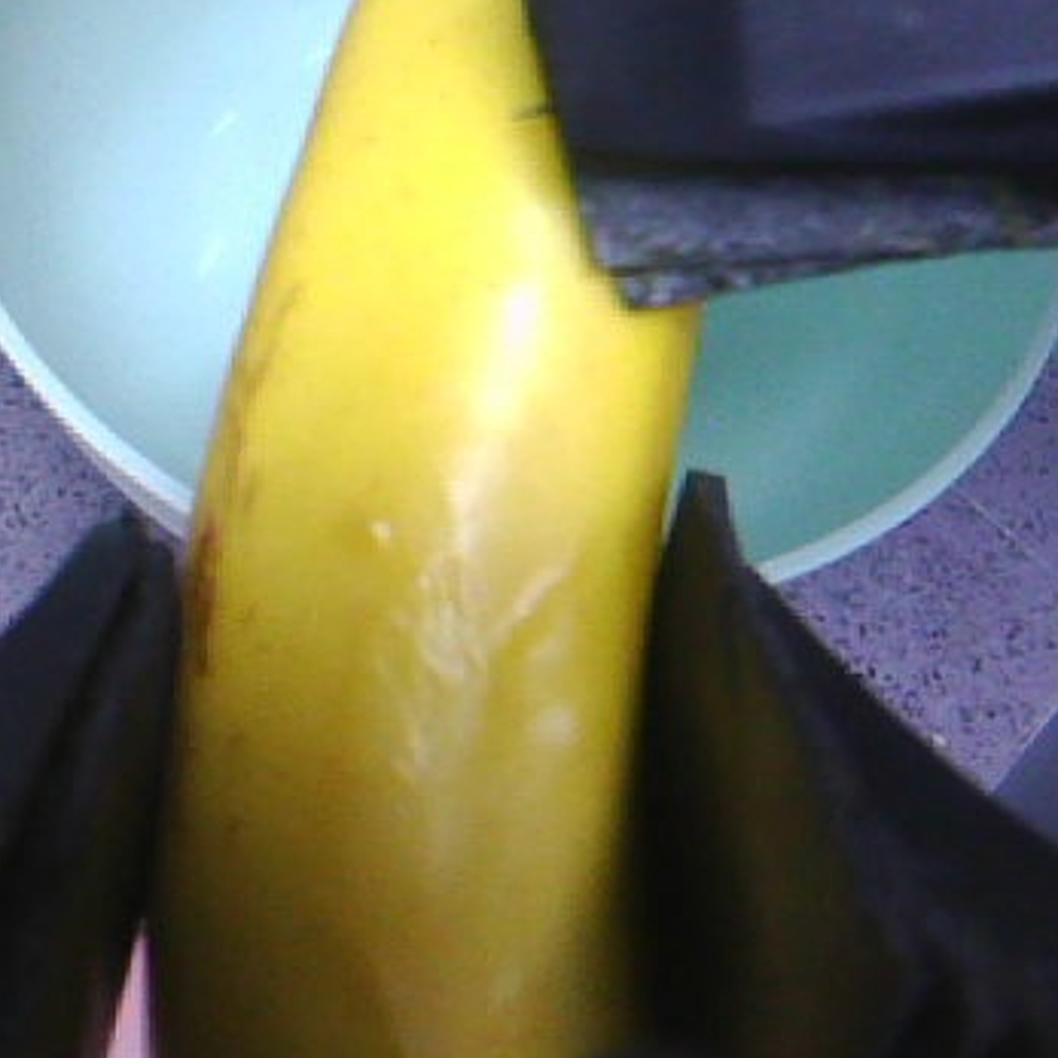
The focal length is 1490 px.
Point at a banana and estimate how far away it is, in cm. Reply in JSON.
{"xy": [388, 928], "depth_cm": 10.1}
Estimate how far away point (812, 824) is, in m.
0.085
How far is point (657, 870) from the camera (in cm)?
11.1
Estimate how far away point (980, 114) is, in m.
0.094
